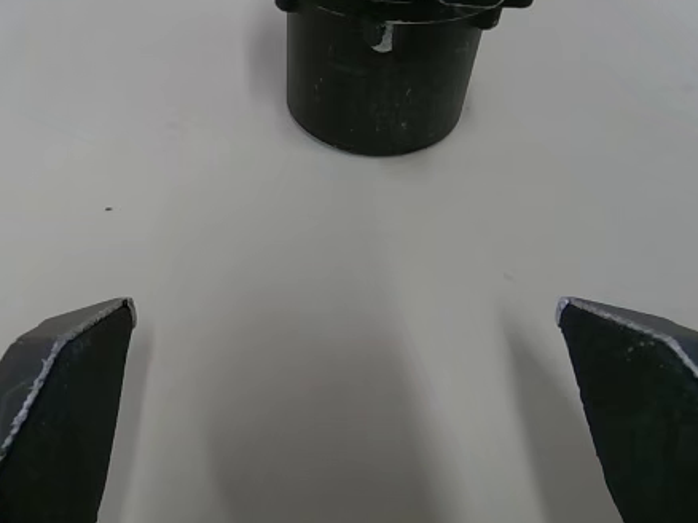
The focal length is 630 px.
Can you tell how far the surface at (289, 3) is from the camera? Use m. 0.135 m
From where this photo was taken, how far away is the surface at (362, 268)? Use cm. 13.3 cm
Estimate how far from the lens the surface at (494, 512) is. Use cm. 10.5 cm
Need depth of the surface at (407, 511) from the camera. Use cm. 10.4 cm
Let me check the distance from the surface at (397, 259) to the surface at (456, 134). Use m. 0.046 m
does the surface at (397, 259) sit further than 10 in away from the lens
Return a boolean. false
